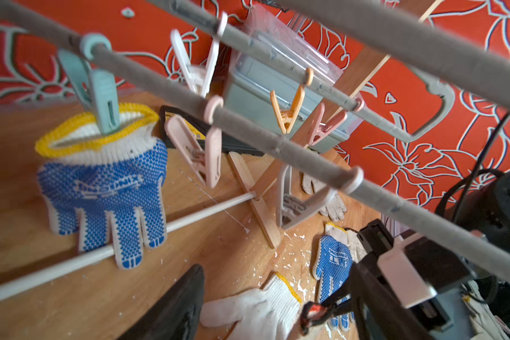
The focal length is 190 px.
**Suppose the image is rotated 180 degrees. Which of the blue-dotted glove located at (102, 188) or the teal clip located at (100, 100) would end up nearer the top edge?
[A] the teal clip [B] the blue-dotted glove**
B

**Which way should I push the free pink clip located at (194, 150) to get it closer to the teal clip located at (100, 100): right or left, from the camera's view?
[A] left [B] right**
A

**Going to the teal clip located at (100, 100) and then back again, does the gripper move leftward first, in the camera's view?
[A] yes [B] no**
A

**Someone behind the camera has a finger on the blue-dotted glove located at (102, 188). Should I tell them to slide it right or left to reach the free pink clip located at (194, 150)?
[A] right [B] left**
A

